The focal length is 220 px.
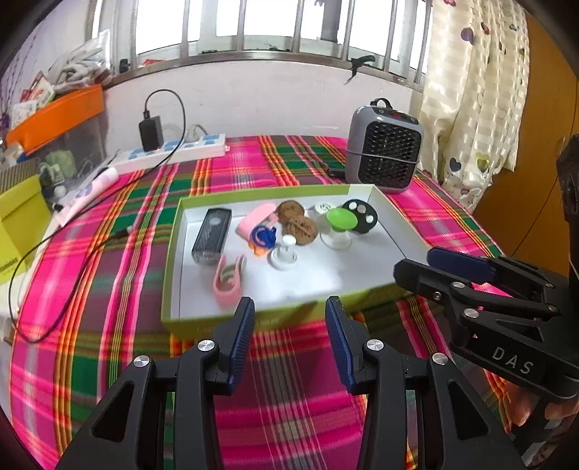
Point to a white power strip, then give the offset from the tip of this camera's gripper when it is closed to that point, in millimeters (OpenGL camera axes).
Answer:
(190,153), offset (-182, 205, -226)

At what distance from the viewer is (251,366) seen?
0.460 ft

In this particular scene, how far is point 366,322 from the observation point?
6.69 inches

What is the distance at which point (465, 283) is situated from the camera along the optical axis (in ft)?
0.29

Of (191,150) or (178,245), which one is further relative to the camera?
(191,150)

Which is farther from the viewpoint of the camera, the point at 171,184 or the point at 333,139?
the point at 333,139

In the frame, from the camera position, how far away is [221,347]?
77 millimetres

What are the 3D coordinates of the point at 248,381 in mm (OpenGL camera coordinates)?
(-28, -94, -132)

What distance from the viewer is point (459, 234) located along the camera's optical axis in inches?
10.85

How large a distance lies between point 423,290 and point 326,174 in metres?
0.29

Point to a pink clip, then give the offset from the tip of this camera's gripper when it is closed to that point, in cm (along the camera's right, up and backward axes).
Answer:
(227, 280), offset (-4.9, 0.7, -4.2)

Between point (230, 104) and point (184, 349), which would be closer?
point (184, 349)

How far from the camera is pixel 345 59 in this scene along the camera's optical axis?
0.43 m

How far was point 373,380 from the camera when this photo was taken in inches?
2.50

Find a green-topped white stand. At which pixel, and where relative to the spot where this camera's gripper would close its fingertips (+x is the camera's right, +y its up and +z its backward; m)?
(340, 225), offset (0.050, 0.054, -0.083)

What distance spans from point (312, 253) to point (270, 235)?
0.05m

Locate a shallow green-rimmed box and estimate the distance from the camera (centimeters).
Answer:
(283, 319), 15.0 centimeters

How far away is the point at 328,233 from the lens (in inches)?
9.49

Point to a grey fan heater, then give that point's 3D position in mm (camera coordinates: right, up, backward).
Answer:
[384, 151], at (131, 131, -270)

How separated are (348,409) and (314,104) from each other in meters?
0.62

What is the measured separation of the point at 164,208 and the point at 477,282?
1.109 feet

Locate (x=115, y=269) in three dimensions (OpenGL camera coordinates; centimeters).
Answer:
(-18.5, -2.5, -18.4)

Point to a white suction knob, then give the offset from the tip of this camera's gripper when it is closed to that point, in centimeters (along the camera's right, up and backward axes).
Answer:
(285, 252), offset (-0.3, 2.8, -6.8)
